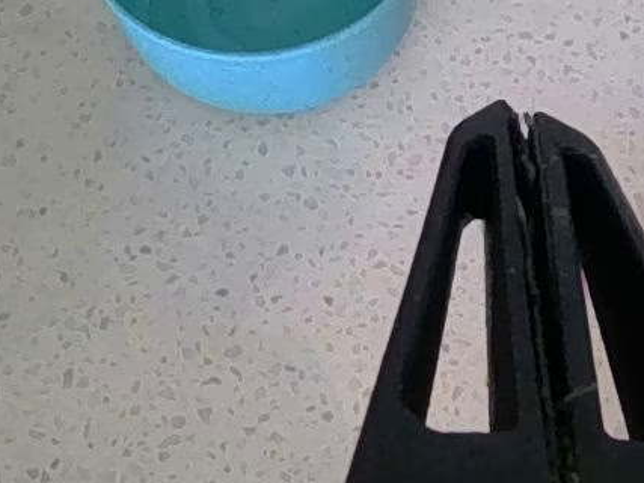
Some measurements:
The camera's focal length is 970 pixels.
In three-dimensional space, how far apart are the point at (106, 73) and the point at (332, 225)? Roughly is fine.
108 mm
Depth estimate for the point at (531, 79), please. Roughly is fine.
362 mm
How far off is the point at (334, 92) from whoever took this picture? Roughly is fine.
351 mm
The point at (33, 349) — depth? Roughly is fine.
342 mm
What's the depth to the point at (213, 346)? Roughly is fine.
337 mm
